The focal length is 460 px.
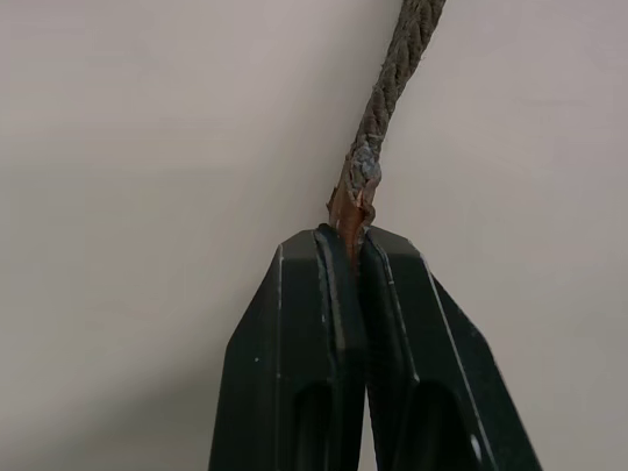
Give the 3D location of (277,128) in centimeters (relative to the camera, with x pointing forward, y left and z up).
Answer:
(11.7, 0.9, 2.7)

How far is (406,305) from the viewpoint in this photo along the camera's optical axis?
0.218 ft

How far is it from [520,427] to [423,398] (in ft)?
0.04

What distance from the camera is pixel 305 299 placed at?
0.07 m

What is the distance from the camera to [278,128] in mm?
117

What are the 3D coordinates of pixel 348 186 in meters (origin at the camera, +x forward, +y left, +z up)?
(0.092, -0.007, 0.010)

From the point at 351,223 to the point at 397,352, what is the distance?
3.3 cm

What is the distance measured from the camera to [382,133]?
0.313 ft

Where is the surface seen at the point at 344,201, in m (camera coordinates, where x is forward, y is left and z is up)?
(0.091, -0.006, 0.007)

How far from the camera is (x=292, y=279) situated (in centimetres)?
6.9

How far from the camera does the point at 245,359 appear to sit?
0.06 metres

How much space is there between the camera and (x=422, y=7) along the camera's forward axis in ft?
0.33

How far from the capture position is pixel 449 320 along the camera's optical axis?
0.07 m

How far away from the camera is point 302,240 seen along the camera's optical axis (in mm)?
81
